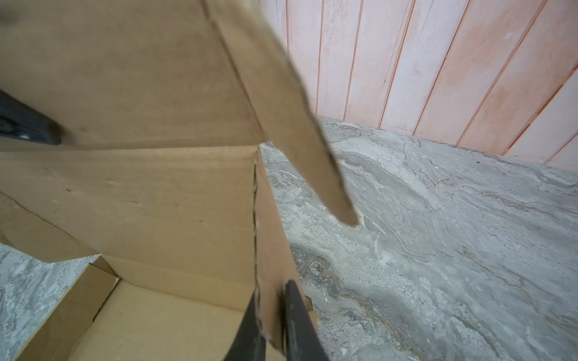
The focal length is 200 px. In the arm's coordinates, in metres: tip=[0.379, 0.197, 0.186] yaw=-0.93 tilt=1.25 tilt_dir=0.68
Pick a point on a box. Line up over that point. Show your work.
Box: at (167, 84)
Going straight down, the gripper lands at: (272, 292)
Offset right in the picture ≈ -0.019 m
Offset up in the picture ≈ 0.028 m
Picture right, in the arm's axes = (cos(yaw), sin(yaw)) = (cos(-0.93), sin(-0.93)) = (0.598, -0.802)
Picture up, in the arm's axes = (-sin(yaw), cos(yaw)) = (0.802, 0.598)
Move = offset right × picture right + offset up × picture up = -0.019 × (0.598, -0.802) + 0.028 × (0.802, 0.598) = (0.011, 0.032) m
Target = tip + move = (0.379, 0.197) + (0.011, 0.032) = (0.390, 0.229) m
Length of the move = √(0.011² + 0.032²) = 0.034 m
Lined up before moving (within 0.02 m)? 0.034 ≥ 0.02, so no
